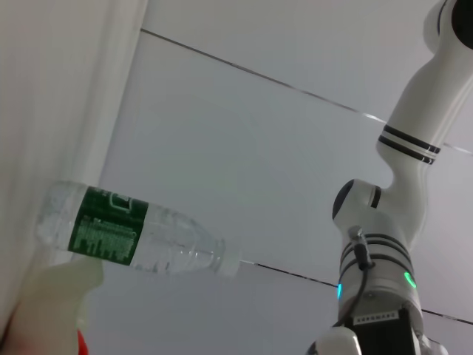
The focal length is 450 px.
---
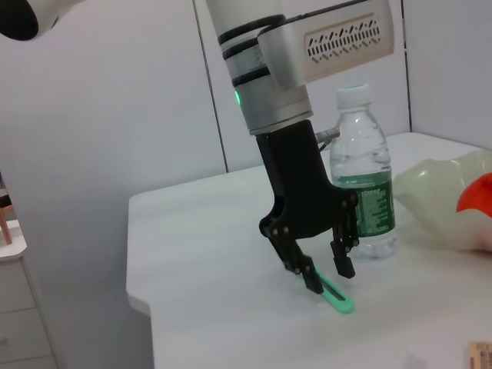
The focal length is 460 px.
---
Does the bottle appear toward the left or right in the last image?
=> Right
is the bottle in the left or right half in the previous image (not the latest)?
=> Left
